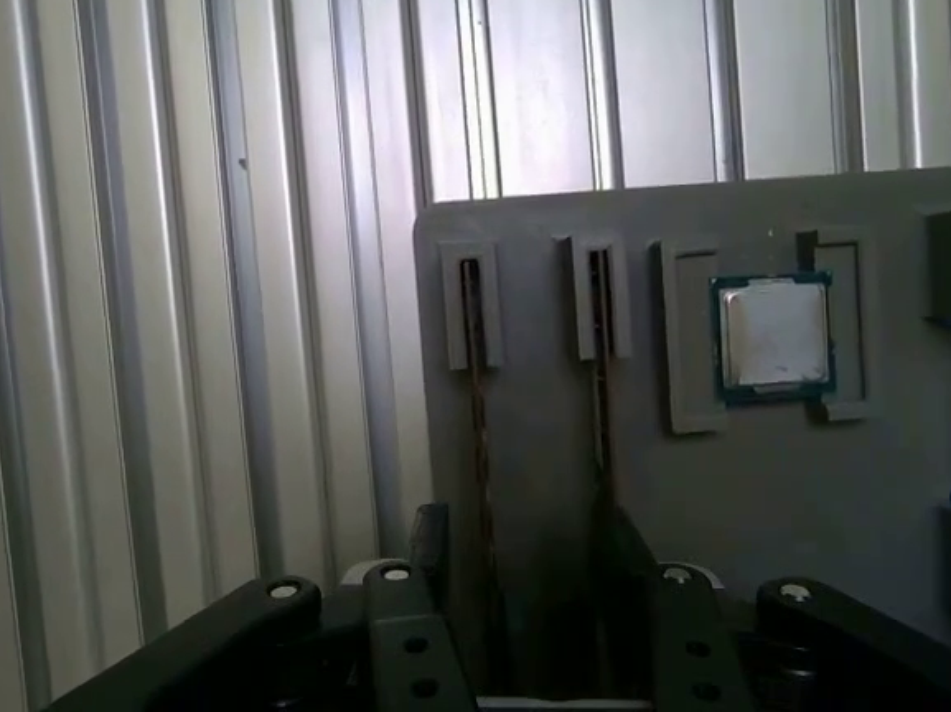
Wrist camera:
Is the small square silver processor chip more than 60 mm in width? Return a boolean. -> False
